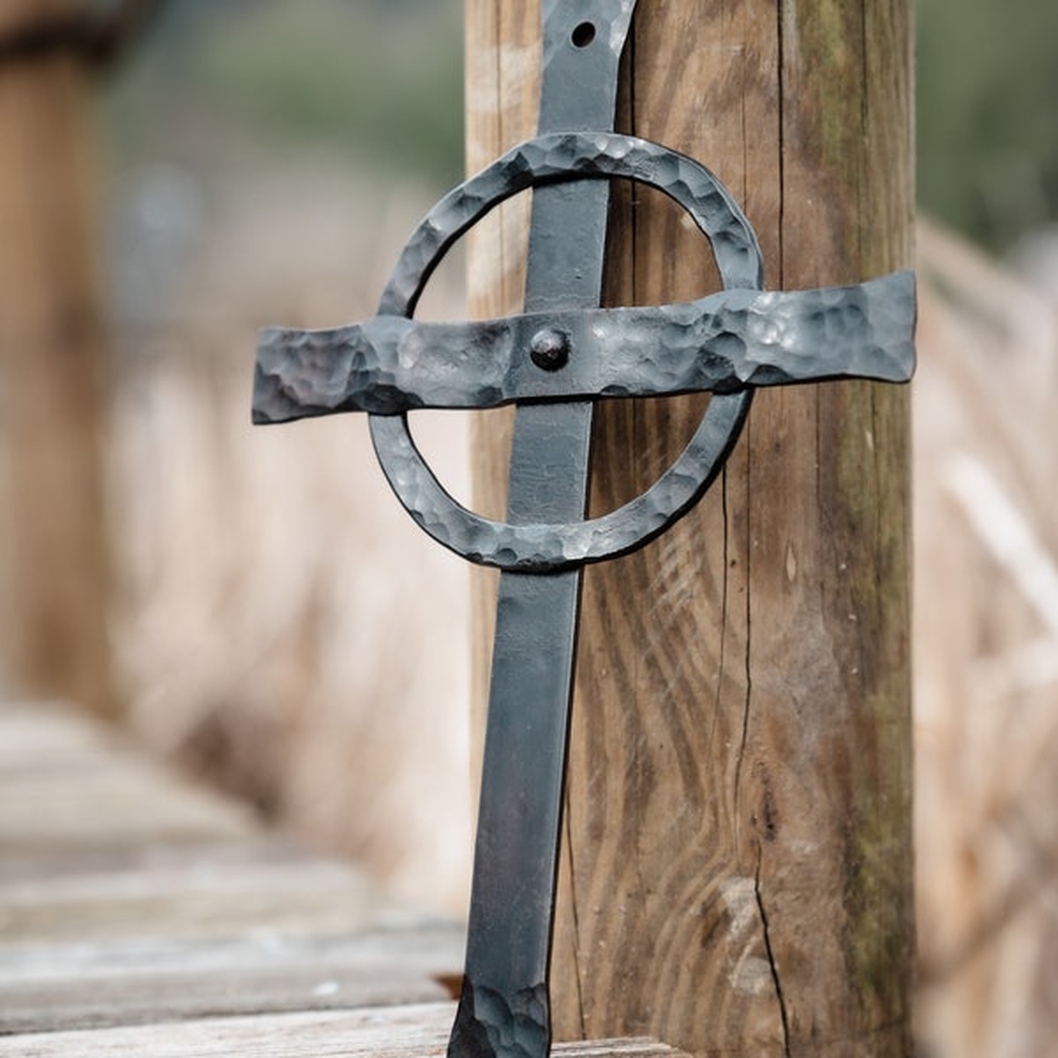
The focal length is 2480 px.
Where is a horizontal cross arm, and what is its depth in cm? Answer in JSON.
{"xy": [593, 351], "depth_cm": 62.9}
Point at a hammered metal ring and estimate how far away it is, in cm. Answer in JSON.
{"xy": [715, 418], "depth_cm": 61.2}
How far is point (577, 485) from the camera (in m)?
0.630
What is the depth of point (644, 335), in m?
0.624
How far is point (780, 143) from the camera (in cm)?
65.2
